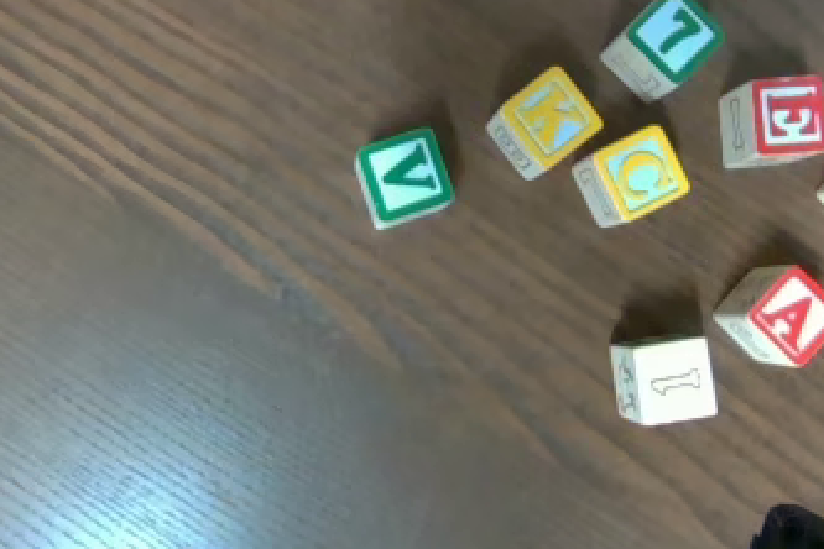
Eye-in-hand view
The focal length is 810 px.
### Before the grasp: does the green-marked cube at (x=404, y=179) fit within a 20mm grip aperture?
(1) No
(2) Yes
1

